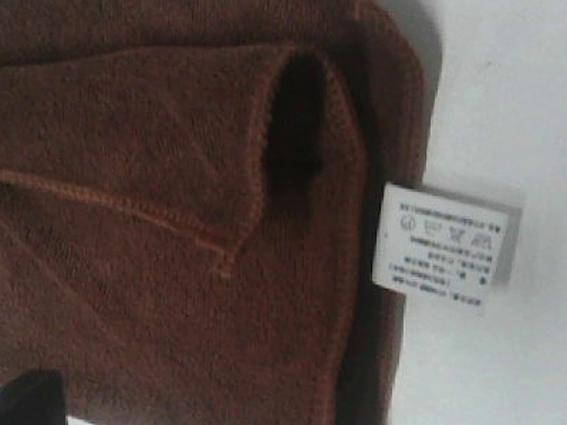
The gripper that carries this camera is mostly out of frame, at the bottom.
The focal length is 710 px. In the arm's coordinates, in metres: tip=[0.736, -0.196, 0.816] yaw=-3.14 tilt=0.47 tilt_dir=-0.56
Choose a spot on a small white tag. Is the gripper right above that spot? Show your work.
Small white tag: at (446, 250)
Going straight down, the gripper lands at: (414, 329)
Error right in the image ≈ 0.008 m
Error up in the image ≈ 0.022 m
Image right, in the arm's axes = (cos(yaw), sin(yaw)) = (cos(-3.14), sin(-3.14)) = (-1.000, -0.002)
Image up, in the arm's axes = (-sin(yaw), cos(yaw)) = (0.002, -1.000)
Move = error right * image right + error up * image up = 0.008 * (-1.000, -0.002) + 0.022 * (0.002, -1.000) = (-0.008, -0.022) m
New position = tip + move = (0.736, -0.196) + (-0.008, -0.022) = (0.728, -0.218) m
Distance to move = sqrt((-0.008)^2 + (-0.022)^2) = 0.023 m
Lined up (within 0.02 m)? 0.023 >= 0.02, so no
